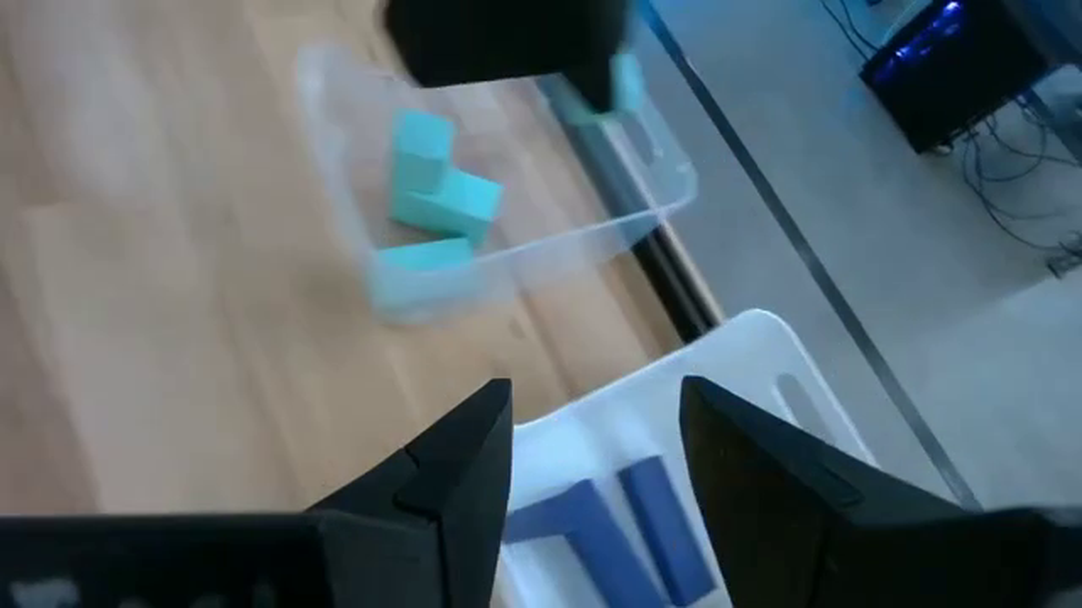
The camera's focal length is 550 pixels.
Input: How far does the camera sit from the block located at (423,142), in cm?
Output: 29 cm.
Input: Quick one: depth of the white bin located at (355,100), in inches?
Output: 14 in.
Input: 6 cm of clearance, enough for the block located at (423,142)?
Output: Yes.
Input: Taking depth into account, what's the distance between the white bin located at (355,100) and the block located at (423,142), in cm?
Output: 11 cm.
